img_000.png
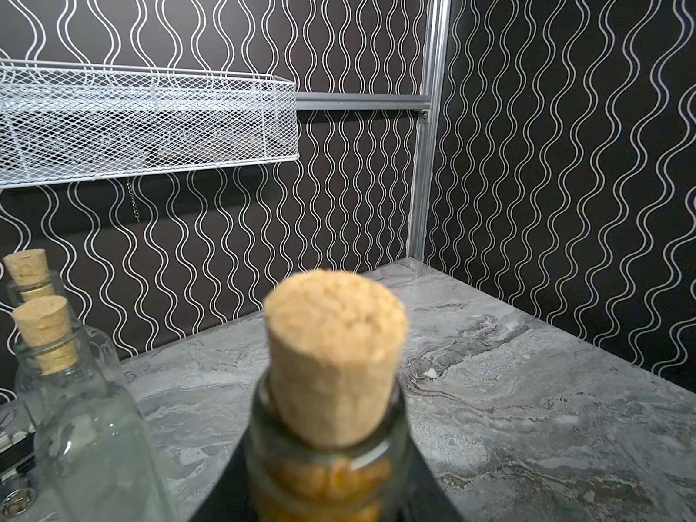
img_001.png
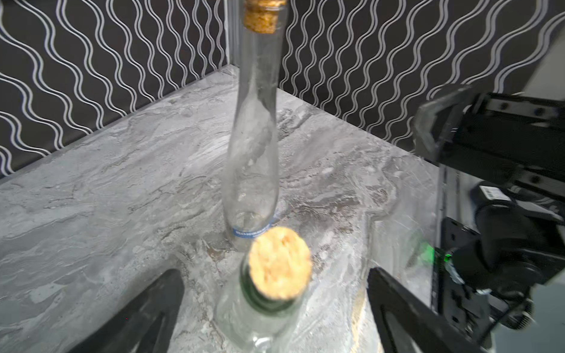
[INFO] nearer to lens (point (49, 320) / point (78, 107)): point (49, 320)
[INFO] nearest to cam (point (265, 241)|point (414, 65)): point (265, 241)
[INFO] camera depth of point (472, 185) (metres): 0.521
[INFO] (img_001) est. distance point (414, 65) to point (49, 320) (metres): 0.767
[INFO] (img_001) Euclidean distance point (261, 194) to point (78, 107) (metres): 0.481
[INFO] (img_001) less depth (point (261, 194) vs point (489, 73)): point (261, 194)
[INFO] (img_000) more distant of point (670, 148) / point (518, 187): point (518, 187)
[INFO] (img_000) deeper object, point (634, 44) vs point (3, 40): point (634, 44)
